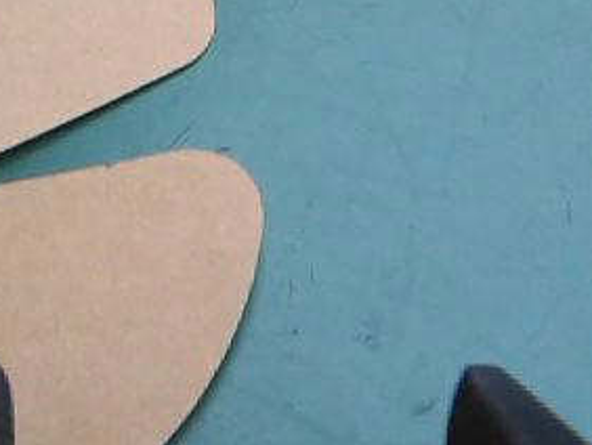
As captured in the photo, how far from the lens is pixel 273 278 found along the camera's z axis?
0.290 meters

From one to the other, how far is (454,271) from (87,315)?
0.103m

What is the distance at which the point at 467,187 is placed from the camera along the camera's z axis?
307 millimetres

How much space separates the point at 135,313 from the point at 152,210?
0.099 feet

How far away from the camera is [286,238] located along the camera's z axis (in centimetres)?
29.5

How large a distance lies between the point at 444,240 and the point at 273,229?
4.8cm

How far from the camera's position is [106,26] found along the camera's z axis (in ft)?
1.032

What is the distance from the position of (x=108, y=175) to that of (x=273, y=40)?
0.070 meters

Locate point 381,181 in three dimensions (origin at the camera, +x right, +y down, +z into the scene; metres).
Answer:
(0.025, -0.012, 0.305)

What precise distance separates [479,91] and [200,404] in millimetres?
128

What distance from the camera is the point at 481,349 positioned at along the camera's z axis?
0.945 feet

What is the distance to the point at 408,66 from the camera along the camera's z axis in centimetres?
32.1

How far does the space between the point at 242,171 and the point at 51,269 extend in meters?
0.061

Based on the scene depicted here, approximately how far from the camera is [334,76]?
1.041 ft

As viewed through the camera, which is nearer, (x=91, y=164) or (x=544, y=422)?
(x=544, y=422)

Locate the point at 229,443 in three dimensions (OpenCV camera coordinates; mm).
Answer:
(-17, 57, 272)

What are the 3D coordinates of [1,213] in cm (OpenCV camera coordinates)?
(-8.2, -0.3, 28.5)

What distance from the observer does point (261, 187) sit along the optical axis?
0.985 feet

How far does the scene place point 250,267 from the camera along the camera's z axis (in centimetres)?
28.8

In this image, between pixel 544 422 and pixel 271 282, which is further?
pixel 271 282
